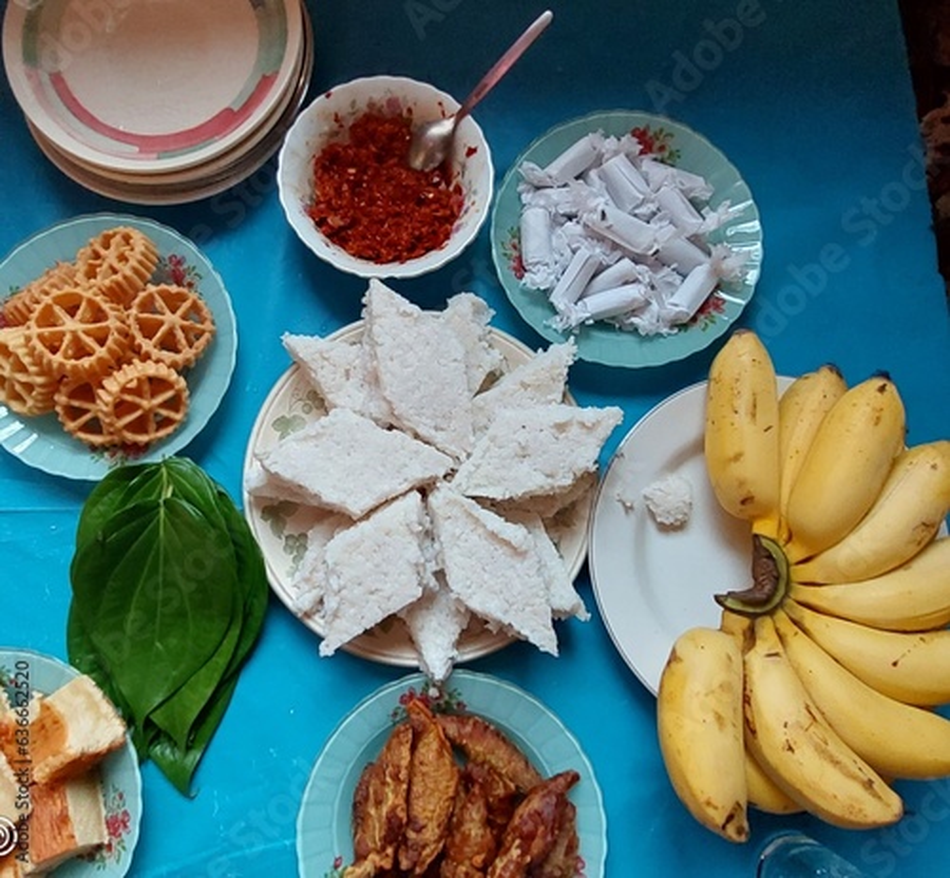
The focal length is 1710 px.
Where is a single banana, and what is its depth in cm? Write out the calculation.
Position in the image: (705, 728)
Edge pixels: (696, 628), (717, 833)
Size in the image = √((717 - 696)² + (833 - 628)²) = 206 px
Real size ≈ 13.1 cm
Distance = focal length · real size / size in the image = 1710 · 13.1 / 206 = 108.7 cm
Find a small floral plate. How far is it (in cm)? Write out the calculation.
Position in the image: (673, 154)
Edge pixels: (493, 230), (760, 248)
Size in the image = √((760 - 493)² + (248 - 230)²) = 268 px
Real size ≈ 19.5 cm
Distance = focal length · real size / size in the image = 1710 · 19.5 / 268 = 124.4 cm
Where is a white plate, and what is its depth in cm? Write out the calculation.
Position in the image: (301, 519)
Edge pixels: (255, 420), (498, 648)
Size in the image = √((498 - 255)² + (648 - 420)²) = 333 px
Real size ≈ 23.6 cm
Distance = focal length · real size / size in the image = 1710 · 23.6 / 333 = 121.2 cm
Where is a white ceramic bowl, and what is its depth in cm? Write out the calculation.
Position in the image: (331, 128)
Edge pixels: (284, 147), (491, 189)
Size in the image = √((491 - 284)² + (189 - 147)²) = 211 px
Real size ≈ 15.1 cm
Distance = focal length · real size / size in the image = 1710 · 15.1 / 211 = 122.4 cm
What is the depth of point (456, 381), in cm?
118.0
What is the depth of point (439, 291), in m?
1.266
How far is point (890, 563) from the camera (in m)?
1.117
